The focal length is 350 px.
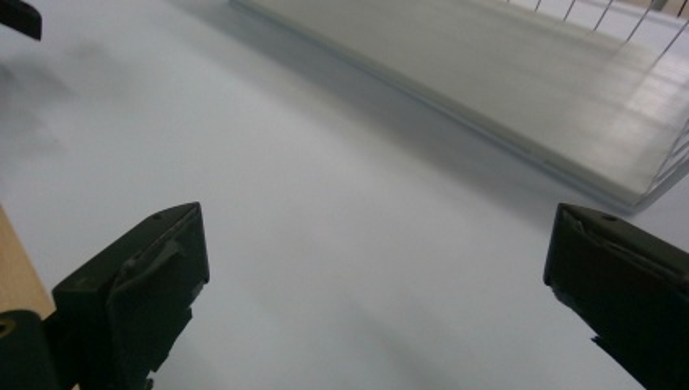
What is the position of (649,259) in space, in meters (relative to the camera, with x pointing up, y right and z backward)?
(-0.012, 0.056, -0.064)

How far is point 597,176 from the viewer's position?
0.647 feet

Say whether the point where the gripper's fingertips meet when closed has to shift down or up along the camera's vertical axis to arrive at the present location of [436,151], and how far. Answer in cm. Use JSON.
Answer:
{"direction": "up", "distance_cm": 3.4}

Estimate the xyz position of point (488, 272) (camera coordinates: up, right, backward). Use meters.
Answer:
(-0.040, 0.074, -0.180)

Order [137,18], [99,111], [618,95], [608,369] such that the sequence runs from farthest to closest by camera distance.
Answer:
[137,18] > [99,111] > [618,95] > [608,369]

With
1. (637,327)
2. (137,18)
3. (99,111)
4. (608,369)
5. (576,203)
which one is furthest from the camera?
(137,18)

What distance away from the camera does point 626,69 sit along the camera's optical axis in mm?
255

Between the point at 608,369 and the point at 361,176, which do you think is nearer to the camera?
the point at 608,369

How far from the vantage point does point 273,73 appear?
28.8 cm

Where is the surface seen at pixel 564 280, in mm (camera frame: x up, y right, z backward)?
(-20, 52, -83)

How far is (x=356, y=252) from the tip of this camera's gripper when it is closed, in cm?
8.2

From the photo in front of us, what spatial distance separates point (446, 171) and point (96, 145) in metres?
0.240

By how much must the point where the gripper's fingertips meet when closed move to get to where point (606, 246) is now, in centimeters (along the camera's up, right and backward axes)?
(-0.4, 4.5, 4.1)

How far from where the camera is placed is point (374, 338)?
164 millimetres

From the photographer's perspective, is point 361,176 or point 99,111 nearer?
point 361,176

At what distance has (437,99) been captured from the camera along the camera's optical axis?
9.63 inches

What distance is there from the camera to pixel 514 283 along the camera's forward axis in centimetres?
17.6

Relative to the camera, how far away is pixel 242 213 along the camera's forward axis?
0.208 meters

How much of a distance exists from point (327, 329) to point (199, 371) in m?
0.060

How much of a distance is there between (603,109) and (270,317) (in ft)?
0.798

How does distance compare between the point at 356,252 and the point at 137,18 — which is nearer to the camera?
the point at 356,252

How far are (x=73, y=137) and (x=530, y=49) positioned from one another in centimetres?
34.7

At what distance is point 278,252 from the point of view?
0.629 feet

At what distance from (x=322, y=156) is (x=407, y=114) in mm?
71

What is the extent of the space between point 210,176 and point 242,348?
11.1 cm

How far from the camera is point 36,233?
0.672ft

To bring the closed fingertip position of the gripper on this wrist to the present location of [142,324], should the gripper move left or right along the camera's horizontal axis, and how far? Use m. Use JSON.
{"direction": "left", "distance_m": 0.045}
